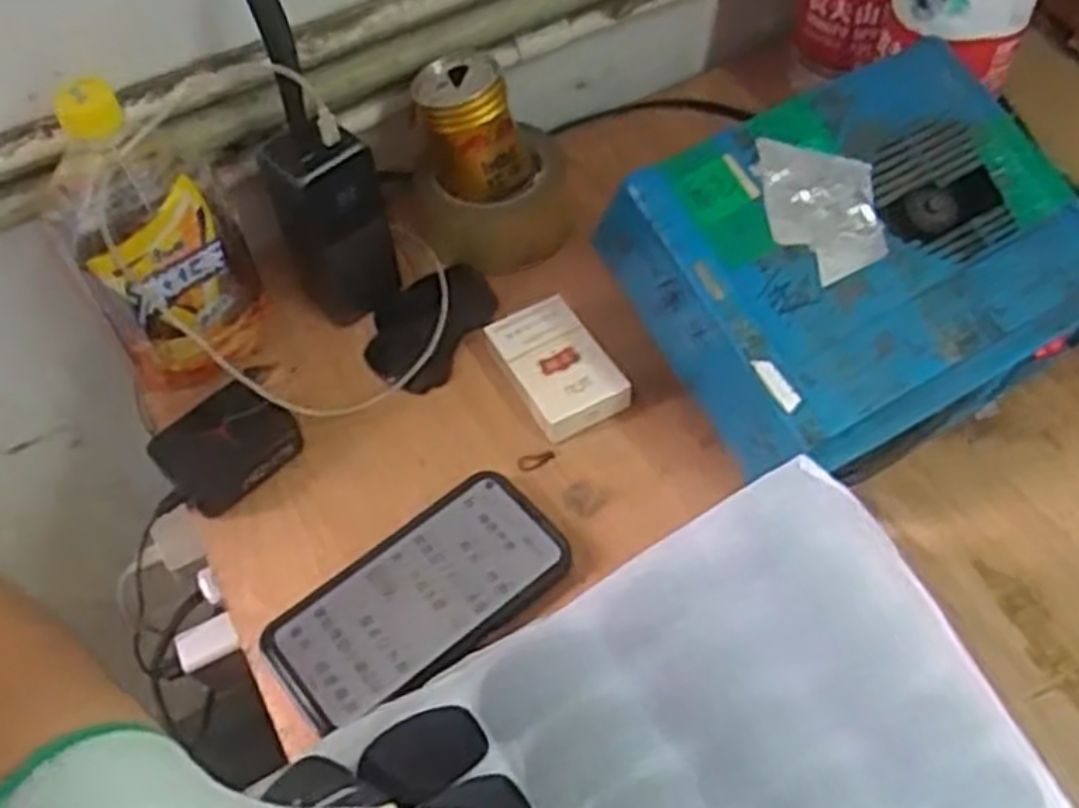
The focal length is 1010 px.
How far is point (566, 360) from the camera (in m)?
0.621
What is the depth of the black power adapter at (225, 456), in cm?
61.0
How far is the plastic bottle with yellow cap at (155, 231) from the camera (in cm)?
59.6
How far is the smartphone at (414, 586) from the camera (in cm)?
55.6
